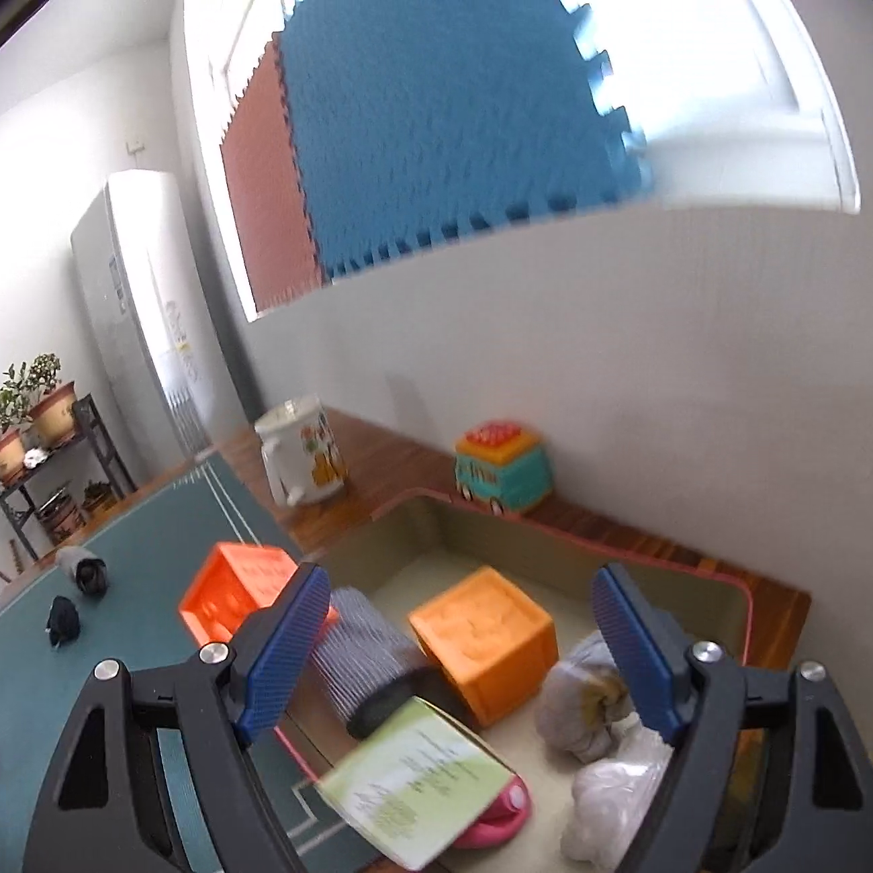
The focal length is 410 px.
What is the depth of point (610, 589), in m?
0.10
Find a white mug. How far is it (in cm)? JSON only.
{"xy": [304, 457], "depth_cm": 43.0}
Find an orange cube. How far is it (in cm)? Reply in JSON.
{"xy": [489, 638], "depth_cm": 17.7}
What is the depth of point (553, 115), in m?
0.21
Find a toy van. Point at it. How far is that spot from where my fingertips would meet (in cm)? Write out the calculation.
Where the fingertips would meet: at (463, 572), depth ~ 12.9 cm
Toy van: at (502, 471), depth ~ 32.3 cm
Ahead = object depth - fingertip depth = 32.3 - 12.9 = 19.4 cm
Right of the fingertips ~ 3.3 cm
Down from the fingertips ~ -2.7 cm
Distance = sqrt(ahead**2 + right**2 + down**2) = sqrt(19.4**2 + 3.3**2 + (-2.7)**2) = 19.9 cm
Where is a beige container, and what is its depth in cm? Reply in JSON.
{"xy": [683, 571], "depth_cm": 17.6}
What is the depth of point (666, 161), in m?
0.19
